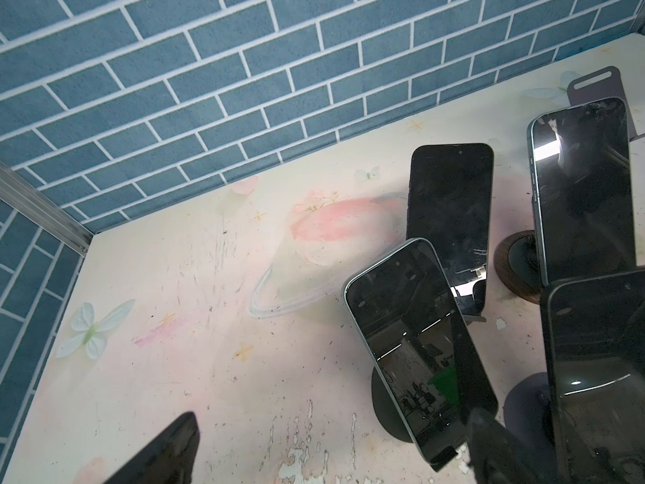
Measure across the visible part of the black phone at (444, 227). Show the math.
Actual span ≈ 7.1 cm
Edges: (407, 225), (488, 230)
Span in pixels = √((488 − 407)² + (230 − 225)²) = 81 px
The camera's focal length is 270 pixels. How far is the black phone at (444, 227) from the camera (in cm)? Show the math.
Distance = focal length × actual span ÷ span in pixels = 270 × 7.1 ÷ 81 = 23.7 cm
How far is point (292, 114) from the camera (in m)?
0.507
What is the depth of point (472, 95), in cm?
51.7
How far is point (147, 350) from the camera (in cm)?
36.2
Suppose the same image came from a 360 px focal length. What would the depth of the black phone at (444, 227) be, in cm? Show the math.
Distance = focal length × actual span ÷ span in pixels = 360 × 7.1 ÷ 81 = 31.6 cm
